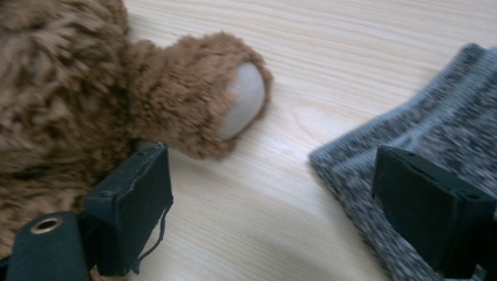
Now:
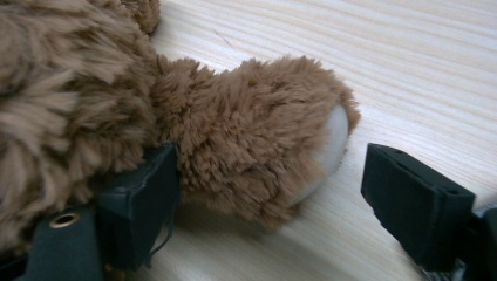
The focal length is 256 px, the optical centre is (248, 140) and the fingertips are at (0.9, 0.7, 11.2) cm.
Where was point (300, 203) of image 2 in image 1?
[234, 139]
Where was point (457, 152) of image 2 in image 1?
[348, 101]
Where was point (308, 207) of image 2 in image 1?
[242, 145]
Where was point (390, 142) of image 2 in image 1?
[303, 98]
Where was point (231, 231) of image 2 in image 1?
[185, 167]
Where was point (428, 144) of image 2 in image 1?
[328, 97]
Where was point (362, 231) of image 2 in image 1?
[282, 157]
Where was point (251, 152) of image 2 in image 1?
[187, 87]
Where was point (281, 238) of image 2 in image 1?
[223, 167]
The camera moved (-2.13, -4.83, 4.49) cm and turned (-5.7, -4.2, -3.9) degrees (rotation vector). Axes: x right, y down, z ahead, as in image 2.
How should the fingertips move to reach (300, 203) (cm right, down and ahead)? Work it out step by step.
Match in image 1: (234, 139)
Lens distortion: small
Without the rotation = (234, 139) rotated by (5.7, 4.2, 3.9) degrees = (254, 113)
Disparity in y = 113 − 203 = -90 px
Pixels from centre = 113 − 140 = -27 px
Depth = (focal length × move down − pixels from centre × move ahead) / disparity = (256 × (-4.83) − (-27) × 4.49) / (-90) = (-1236.48 − (-121.23)) / (-90) = -1115.25 / (-90) = 12.4 cm
Right of the camera = (x − centre x) × depth / focal length = (300 − 248) × 12.4 / 256 = 2.5 cm
Down from the camera = (y − centre y) × depth / focal length = (203 − 140) × 12.4 / 256 = 3.1 cm
Offset = (right, down, depth) − fingertips = (2.5, 3.1, 12.4) − (0.9, 0.7, 11.2) = (1.6, 2.4, 1.2) cm
Would the fingertips close on that exact spot? no
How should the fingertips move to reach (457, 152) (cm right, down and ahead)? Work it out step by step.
Match in image 1: (348, 101)
Lens distortion: small
Without the rotation = (348, 101) rotated by (5.7, 4.2, 3.9) degrees = (376, 81)
Disparity in x = 376 − 457 = -81 px
Pixels from centre = 376 − 248 = 128 px
Depth = (focal length × move right − pixels from centre × move ahead) / disparity = (256 × (-2.13) − 128 × 4.49) / (-81) = (-545.28 − 574.72) / (-81) = -1120 / (-81) = 13.8 cm
Right of the camera ≈ 11.5 cm
Down from the camera ≈ 0.7 cm
Offset = (right, down, depth) − fingertips = (11.5, 0.7, 13.8) − (0.9, 0.7, 11.2) = (10.6, 0.0, 2.6) cm
Would the fingertips close on that exact spot? no
